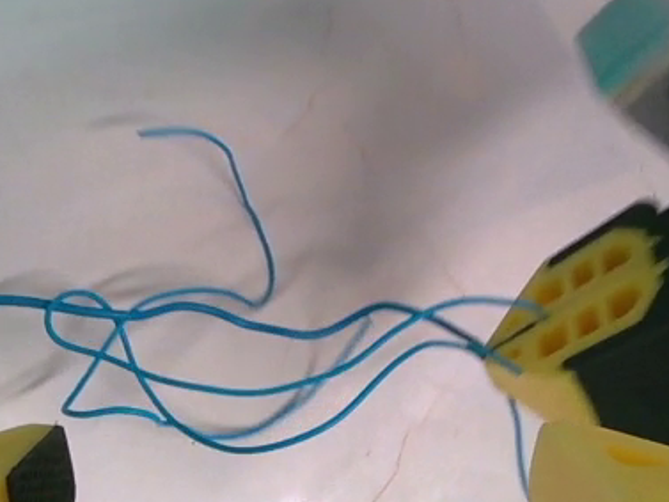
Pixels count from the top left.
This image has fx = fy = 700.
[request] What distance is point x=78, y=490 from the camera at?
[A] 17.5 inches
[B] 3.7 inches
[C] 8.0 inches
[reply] [C]
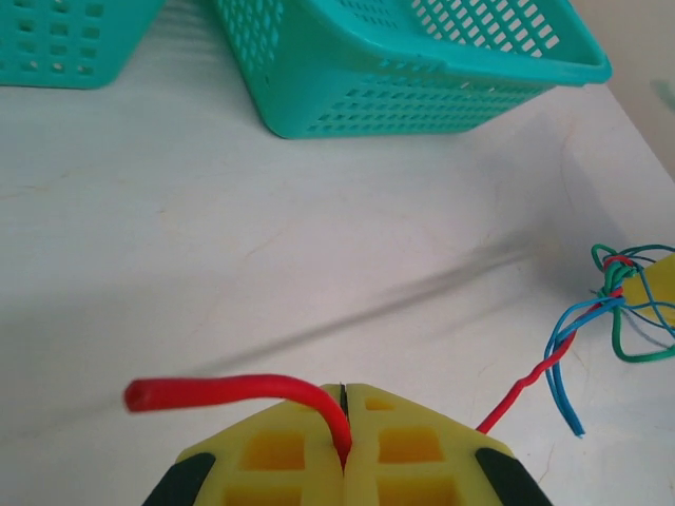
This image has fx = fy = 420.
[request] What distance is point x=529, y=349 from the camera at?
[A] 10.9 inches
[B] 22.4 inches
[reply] [A]
